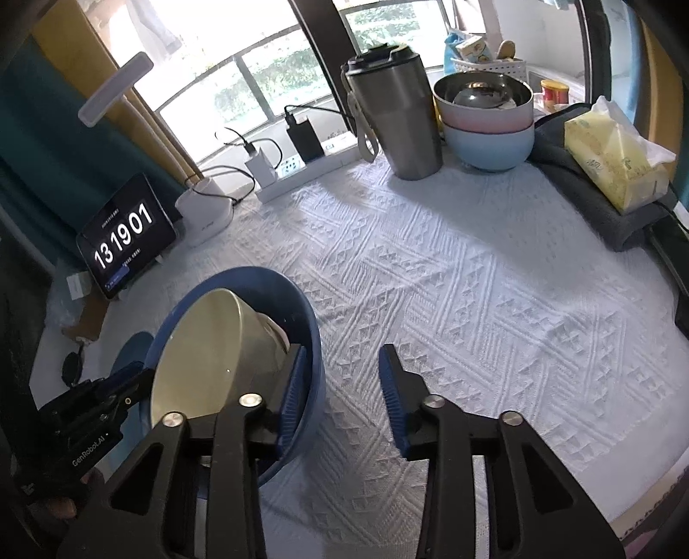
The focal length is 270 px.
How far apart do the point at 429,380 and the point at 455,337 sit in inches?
1.52

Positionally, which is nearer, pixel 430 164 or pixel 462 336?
pixel 462 336

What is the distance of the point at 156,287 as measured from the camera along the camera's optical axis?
0.394 metres

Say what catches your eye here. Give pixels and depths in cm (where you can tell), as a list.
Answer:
- cream bowl [207, 357]
- steel tumbler [396, 116]: 24.4 cm
- dark blue bowl [276, 288]: 17.1 cm
- tissue pack [616, 159]

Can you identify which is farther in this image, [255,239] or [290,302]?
[255,239]

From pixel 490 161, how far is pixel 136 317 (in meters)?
0.583

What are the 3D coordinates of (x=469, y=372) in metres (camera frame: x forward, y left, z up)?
(0.165, -0.092, -0.065)

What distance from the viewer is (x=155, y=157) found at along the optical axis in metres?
0.371

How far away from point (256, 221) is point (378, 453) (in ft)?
1.149

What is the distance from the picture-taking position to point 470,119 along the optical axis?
0.672 feet

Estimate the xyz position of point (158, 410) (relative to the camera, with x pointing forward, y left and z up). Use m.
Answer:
(0.129, 0.121, -0.086)

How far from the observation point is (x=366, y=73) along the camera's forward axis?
205 millimetres

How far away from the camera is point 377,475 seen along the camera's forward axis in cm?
14.6

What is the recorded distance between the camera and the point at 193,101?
138.3 cm

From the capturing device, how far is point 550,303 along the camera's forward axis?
16.2cm

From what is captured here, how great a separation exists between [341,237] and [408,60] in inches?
8.30

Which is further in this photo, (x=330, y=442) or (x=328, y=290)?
(x=328, y=290)

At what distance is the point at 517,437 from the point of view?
56 mm
